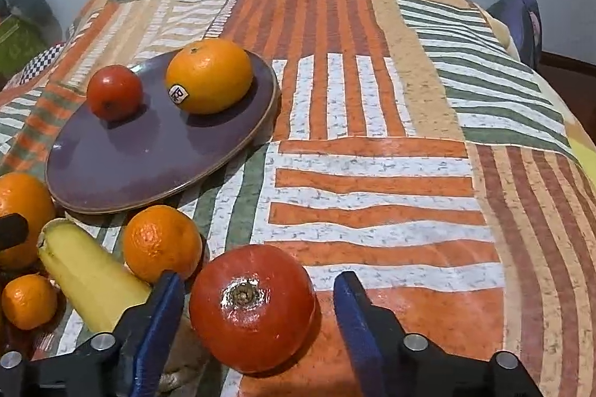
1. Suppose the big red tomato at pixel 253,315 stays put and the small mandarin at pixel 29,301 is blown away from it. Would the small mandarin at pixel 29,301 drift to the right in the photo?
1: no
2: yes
1: no
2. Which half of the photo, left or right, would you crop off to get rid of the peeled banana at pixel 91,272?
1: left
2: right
1: left
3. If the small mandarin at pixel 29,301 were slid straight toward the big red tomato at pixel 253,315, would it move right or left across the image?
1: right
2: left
1: right
